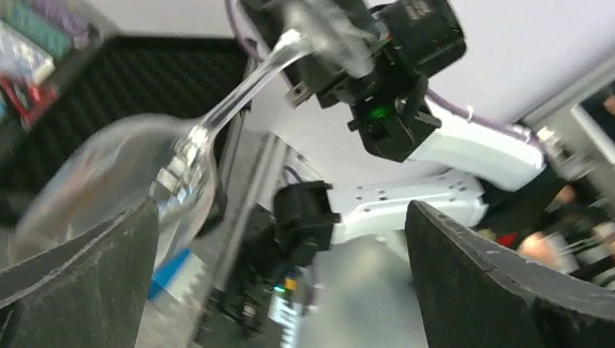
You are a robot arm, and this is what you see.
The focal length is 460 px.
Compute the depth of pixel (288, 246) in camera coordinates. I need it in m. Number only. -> 0.557
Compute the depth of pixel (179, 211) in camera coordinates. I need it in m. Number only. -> 0.214
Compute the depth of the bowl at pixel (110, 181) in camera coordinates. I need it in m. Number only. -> 0.206
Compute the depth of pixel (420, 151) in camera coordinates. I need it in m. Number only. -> 0.466
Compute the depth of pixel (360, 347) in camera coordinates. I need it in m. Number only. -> 0.704
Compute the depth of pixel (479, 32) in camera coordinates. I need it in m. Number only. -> 0.736
